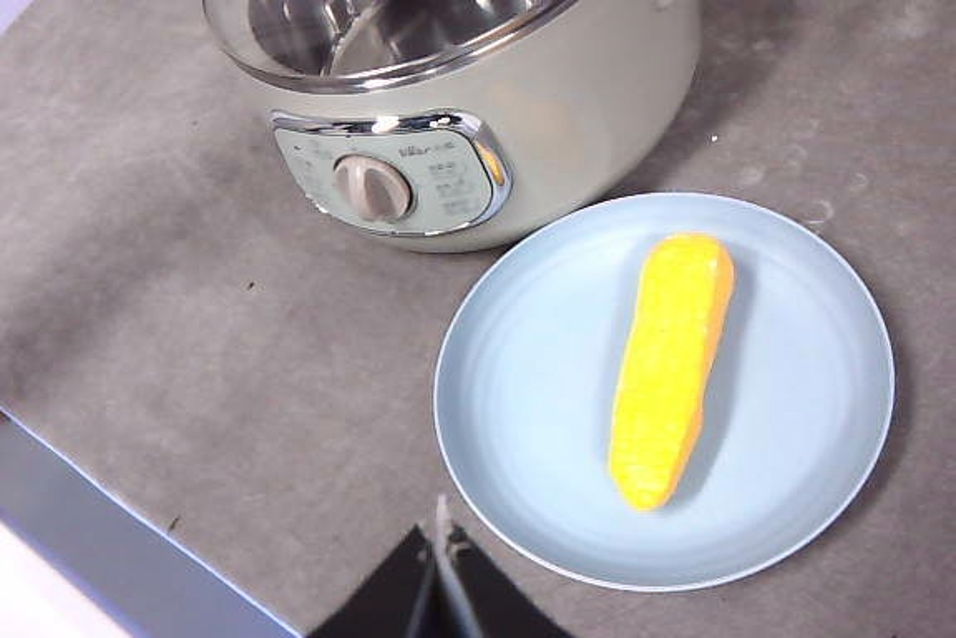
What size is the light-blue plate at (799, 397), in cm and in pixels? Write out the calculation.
Real span ≈ 19.8 cm
Edge pixels: (435, 392), (893, 392)
Apparent span = 893 - 435 = 458 px
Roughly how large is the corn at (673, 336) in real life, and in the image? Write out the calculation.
Real span ≈ 12.8 cm
Edge pixels: (635, 506), (697, 234)
Apparent span = √((697 - 635)² + (506 - 234)²) = 279 px
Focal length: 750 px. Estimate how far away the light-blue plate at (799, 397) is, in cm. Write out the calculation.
Depth = focal length · real span / apparent span = 750 · 19.8 / 458 = 32.4 cm
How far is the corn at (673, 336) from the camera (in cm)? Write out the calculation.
Depth = focal length · real span / apparent span = 750 · 12.8 / 279 = 34.4 cm
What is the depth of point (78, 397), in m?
0.48
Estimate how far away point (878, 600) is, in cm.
29.2
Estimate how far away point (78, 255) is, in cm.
54.8
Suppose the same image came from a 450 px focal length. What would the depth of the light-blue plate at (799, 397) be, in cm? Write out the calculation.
Depth = focal length · real span / apparent span = 450 · 19.8 / 458 = 19.5 cm
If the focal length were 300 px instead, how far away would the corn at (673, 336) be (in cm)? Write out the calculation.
Depth = focal length · real span / apparent span = 300 · 12.8 / 279 = 13.8 cm
